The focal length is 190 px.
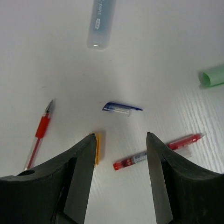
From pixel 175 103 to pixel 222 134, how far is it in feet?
0.224

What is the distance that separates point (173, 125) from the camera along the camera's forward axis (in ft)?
0.735

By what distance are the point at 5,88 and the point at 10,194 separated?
10.02 inches

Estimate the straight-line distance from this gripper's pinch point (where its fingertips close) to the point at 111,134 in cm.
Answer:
9.1

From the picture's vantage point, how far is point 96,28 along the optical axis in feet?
0.752

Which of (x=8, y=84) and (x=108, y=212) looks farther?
(x=8, y=84)

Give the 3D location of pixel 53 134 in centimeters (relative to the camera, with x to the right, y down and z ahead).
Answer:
(-7.9, 3.1, 25.4)

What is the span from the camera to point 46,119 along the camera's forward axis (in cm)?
25.0

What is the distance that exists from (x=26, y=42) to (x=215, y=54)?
246 mm

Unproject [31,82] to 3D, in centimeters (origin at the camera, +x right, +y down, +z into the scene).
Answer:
(-10.8, -3.9, 25.8)

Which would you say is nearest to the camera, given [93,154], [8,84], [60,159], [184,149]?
[60,159]

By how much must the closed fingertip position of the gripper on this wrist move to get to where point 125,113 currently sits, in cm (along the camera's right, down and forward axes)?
(1.0, -1.8, 8.6)

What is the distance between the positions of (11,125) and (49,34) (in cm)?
13.5

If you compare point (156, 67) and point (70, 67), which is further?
point (70, 67)

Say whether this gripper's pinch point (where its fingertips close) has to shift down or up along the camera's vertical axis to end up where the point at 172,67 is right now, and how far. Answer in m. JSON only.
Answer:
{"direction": "up", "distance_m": 0.075}

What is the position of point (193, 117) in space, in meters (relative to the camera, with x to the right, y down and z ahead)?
(0.100, 0.007, 0.219)

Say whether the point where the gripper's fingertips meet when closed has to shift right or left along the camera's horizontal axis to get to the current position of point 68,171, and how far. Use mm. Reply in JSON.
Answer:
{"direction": "left", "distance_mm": 26}

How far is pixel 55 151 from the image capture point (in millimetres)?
255

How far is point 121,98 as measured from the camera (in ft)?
0.773

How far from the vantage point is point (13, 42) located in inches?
10.28

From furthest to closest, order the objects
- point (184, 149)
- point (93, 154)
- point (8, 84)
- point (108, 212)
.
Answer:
point (8, 84) > point (108, 212) > point (184, 149) > point (93, 154)

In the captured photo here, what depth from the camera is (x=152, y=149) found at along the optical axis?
110mm

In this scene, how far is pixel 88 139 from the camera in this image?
130 mm

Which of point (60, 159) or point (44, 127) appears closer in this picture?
point (60, 159)

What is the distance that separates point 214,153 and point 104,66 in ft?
0.575

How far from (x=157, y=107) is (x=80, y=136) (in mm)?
108

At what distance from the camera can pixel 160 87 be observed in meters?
0.226
